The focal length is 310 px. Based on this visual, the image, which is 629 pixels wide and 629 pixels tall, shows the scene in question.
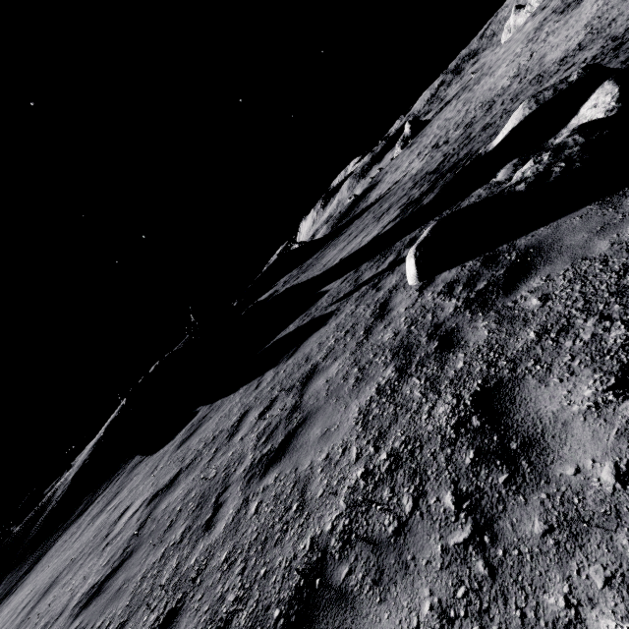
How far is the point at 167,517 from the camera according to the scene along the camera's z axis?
18.9ft

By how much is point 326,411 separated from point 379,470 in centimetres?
175

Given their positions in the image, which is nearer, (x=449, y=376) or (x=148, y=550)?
(x=449, y=376)

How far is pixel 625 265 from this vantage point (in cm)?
294

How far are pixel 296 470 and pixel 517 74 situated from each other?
44.2 metres

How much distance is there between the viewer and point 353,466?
3.32 metres

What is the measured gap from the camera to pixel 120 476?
12039mm

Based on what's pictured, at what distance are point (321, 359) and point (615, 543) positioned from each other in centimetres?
534

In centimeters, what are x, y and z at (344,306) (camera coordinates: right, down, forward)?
(86, -24, 898)

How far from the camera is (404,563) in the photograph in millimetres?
2162

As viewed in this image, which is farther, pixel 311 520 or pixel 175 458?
pixel 175 458

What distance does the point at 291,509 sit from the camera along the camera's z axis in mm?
3473

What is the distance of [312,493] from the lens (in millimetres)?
3438

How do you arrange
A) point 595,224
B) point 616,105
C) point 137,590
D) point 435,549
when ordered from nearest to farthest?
point 435,549 < point 595,224 < point 137,590 < point 616,105

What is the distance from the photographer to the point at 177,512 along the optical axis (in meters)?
5.62

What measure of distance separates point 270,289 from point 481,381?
43263mm

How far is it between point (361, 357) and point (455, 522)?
3.31 meters

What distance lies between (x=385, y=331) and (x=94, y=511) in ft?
39.1

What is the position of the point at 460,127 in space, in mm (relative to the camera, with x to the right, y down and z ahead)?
(17156, -22008, 36969)

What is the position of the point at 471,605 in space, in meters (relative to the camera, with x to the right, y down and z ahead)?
(0.86, 1.61, 1.73)

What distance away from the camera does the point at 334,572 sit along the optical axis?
97.8 inches

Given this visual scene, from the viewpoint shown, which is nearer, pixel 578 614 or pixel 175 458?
pixel 578 614

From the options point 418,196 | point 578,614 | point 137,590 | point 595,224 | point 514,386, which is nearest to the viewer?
point 578,614
